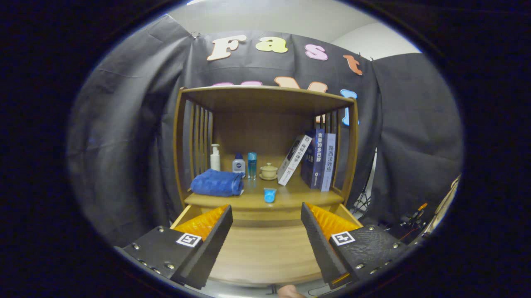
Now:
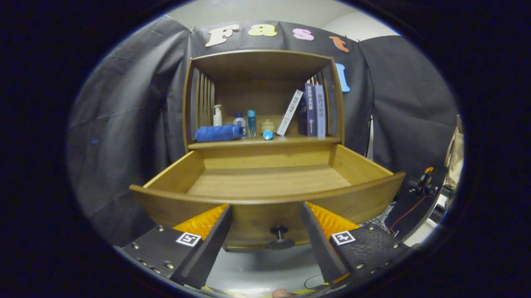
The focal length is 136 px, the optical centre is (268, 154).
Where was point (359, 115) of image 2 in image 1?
[365, 151]
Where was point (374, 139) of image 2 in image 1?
[375, 172]
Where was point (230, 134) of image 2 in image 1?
[229, 192]
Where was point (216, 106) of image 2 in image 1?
[214, 145]
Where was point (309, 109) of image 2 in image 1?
[316, 161]
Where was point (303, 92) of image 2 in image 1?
[311, 139]
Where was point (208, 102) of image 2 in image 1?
[205, 137]
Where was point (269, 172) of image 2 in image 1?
[267, 228]
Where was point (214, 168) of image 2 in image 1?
hidden
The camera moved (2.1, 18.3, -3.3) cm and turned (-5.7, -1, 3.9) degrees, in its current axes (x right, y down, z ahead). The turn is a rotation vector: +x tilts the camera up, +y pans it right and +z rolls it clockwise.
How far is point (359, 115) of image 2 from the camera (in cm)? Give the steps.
Same point in image 1: (365, 151)
Lens distortion: too large to triangulate
Estimated depth ≈ 83.7 cm
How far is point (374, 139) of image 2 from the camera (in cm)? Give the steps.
Same point in image 1: (375, 172)
Lens distortion: too large to triangulate
Estimated depth ≈ 94.0 cm
